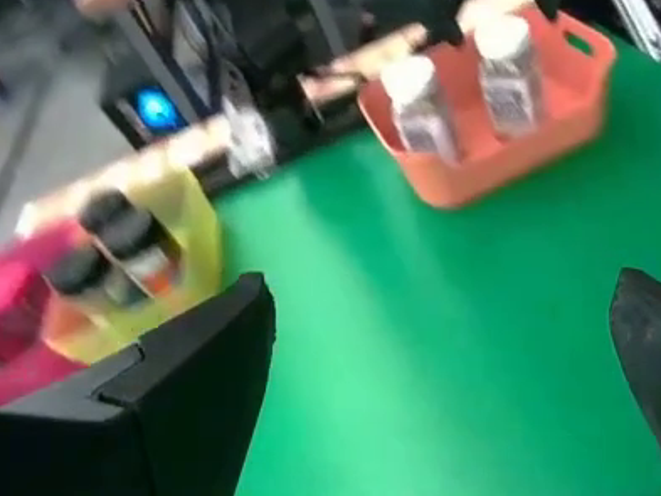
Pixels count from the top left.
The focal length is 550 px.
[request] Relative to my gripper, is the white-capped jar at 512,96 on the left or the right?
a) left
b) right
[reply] b
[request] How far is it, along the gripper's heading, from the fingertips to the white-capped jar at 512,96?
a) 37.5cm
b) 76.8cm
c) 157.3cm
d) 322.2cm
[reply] a
